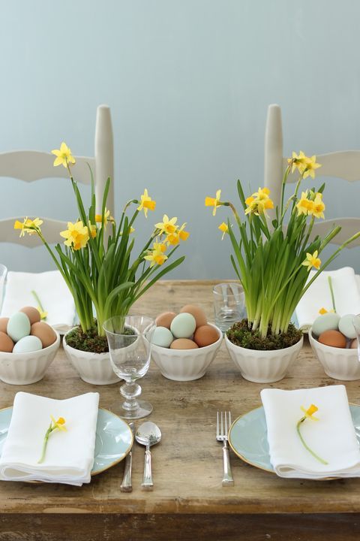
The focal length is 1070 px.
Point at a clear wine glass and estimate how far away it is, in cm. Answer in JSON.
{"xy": [130, 360], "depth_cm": 179.7}
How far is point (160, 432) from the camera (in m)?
1.775
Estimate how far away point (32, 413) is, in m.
1.771
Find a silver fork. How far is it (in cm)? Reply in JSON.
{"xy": [223, 439], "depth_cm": 175.1}
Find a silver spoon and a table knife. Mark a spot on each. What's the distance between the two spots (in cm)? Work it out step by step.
Silver spoon: at (148, 440), depth ≈ 175.0 cm
Table knife: at (128, 466), depth ≈ 168.1 cm
Gap across the image ≈ 4.2 cm
Depth gap = 175.0 - 168.1 = 6.9 cm
Total distance = √(gap across the image² + depth gap²) = √(4.2² + 6.9²) = 8.1 cm
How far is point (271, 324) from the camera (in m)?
1.985
